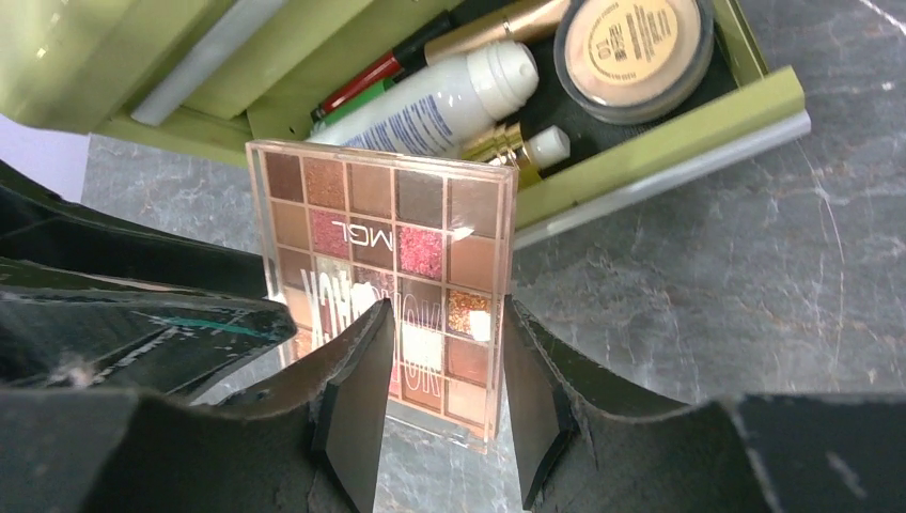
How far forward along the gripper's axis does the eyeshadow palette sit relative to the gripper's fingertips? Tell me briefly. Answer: Approximately 0.03 meters.
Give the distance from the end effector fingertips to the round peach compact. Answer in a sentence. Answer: The round peach compact is 0.14 meters away.
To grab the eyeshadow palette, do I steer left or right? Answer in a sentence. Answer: I'd say left.
